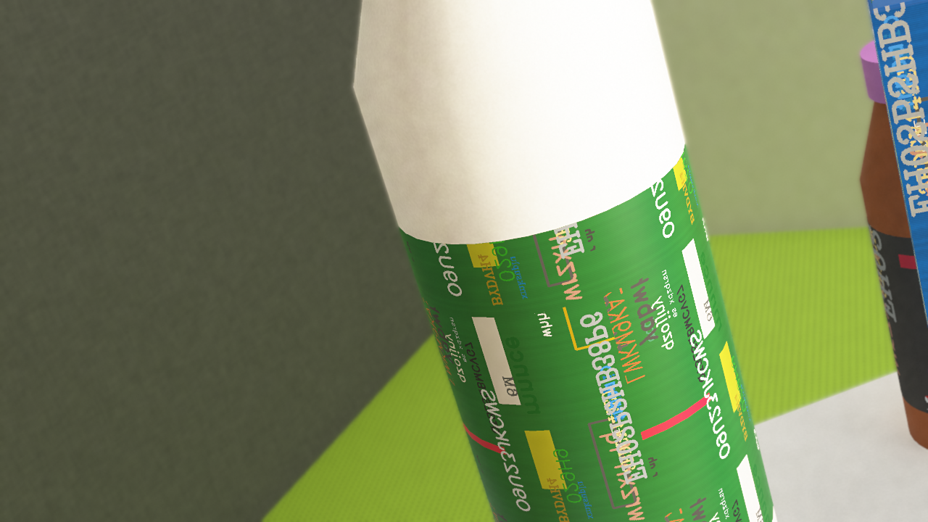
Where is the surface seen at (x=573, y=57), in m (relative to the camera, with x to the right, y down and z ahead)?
(0.025, -0.046, 0.347)

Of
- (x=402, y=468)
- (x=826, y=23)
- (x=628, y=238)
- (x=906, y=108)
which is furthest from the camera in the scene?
(x=826, y=23)

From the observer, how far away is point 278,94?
358.5cm

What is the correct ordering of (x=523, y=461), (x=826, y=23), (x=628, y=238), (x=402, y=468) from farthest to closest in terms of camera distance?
(x=826, y=23) > (x=402, y=468) > (x=523, y=461) > (x=628, y=238)

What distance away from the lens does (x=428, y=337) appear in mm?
4087

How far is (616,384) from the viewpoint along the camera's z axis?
375 mm

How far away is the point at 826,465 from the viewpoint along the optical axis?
0.51m

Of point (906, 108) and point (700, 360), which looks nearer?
point (906, 108)

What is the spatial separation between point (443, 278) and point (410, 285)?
365.0 cm

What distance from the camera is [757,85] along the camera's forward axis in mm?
3902

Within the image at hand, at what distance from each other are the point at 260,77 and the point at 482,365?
10.545ft

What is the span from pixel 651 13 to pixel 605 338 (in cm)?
7.9

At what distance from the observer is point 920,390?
489 mm

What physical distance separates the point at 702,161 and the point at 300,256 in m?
1.14

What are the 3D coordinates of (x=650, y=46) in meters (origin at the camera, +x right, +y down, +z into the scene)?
(0.044, -0.051, 0.364)

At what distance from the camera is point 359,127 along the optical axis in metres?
3.85

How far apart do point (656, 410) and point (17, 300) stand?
104.64 inches

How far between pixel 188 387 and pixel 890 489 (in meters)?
2.89

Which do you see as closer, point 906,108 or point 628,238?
point 906,108

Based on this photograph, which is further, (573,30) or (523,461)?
(523,461)

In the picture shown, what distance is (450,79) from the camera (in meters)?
0.35

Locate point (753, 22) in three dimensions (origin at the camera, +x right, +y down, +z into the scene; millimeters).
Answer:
(719, -591, 3825)

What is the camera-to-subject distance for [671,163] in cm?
37.2
